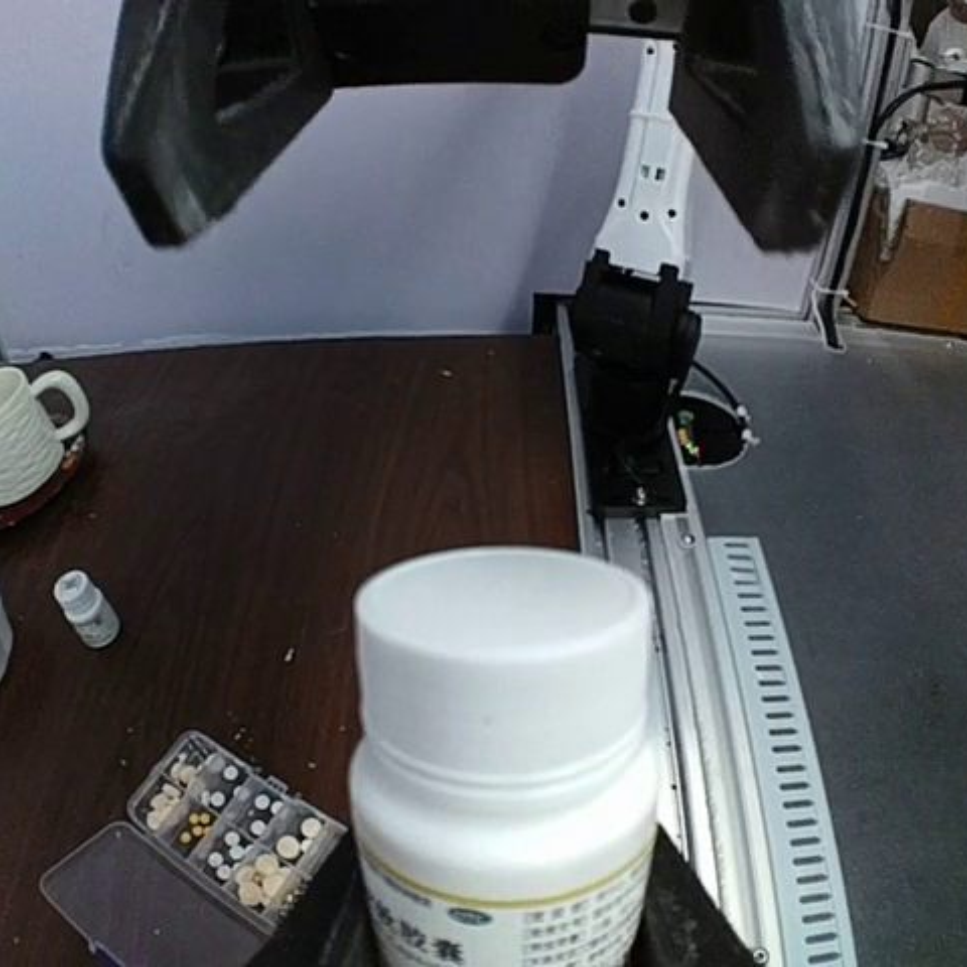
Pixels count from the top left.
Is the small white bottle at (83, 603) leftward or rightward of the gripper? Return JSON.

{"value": "left"}

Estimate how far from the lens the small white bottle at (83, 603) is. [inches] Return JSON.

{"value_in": 14.7}

